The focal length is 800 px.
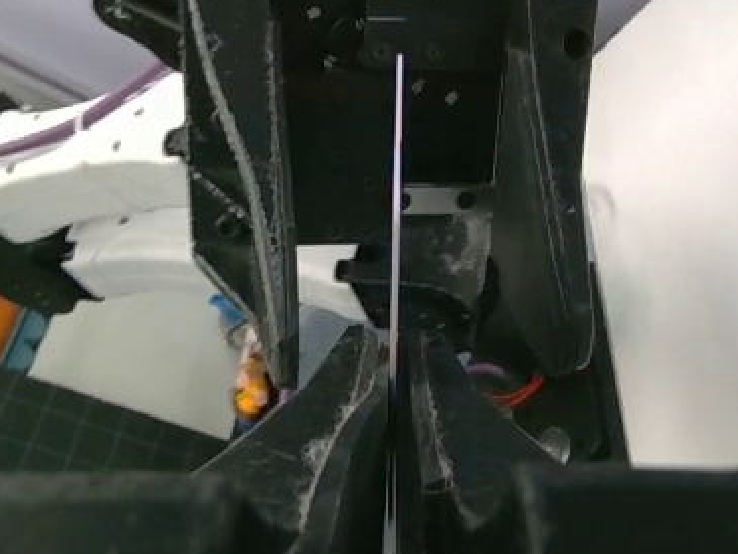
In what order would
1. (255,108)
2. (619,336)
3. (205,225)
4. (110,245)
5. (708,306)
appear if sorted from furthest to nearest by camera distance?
(110,245) > (619,336) > (708,306) > (205,225) > (255,108)

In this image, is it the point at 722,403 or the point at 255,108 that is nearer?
the point at 255,108

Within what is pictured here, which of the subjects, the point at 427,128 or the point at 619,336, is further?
the point at 619,336

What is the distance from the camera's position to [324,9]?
0.20 meters

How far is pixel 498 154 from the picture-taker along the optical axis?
0.21 meters

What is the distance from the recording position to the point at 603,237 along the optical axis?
51.1cm

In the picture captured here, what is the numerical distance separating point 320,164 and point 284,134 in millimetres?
46

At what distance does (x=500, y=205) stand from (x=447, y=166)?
23mm

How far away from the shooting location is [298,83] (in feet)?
0.69

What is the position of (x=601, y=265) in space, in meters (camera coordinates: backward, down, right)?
(-0.501, -0.007, 0.149)

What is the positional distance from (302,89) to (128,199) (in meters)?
0.24

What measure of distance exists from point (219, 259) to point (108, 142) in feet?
0.71

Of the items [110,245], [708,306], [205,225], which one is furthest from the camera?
[110,245]

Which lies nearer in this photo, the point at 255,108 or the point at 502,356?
the point at 255,108

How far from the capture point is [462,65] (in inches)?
8.14

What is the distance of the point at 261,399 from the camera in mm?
865

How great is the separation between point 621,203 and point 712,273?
4.17 inches

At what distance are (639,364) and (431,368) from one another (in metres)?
0.36

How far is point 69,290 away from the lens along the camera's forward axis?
0.52 meters

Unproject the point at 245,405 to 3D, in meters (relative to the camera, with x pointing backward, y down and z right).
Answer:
(-0.875, 0.138, -0.133)

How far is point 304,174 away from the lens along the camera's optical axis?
0.719 feet

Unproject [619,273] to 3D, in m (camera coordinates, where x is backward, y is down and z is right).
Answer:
(-0.481, -0.002, 0.154)

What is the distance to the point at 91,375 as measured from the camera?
2.22 meters
